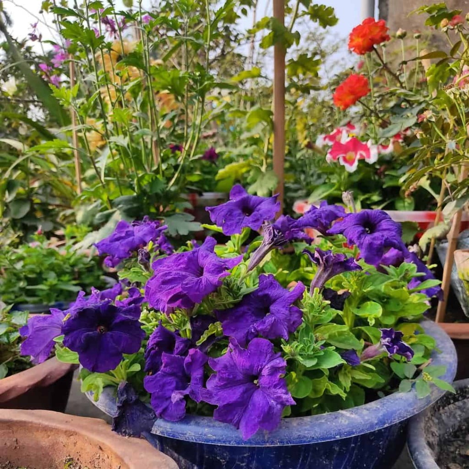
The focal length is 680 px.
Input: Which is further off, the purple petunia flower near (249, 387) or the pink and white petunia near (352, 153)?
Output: The pink and white petunia is more distant.
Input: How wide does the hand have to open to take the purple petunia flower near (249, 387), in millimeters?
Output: It measures about 79 millimeters.
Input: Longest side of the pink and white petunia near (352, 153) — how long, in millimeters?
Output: I make the pink and white petunia near (352, 153) about 75 millimeters.
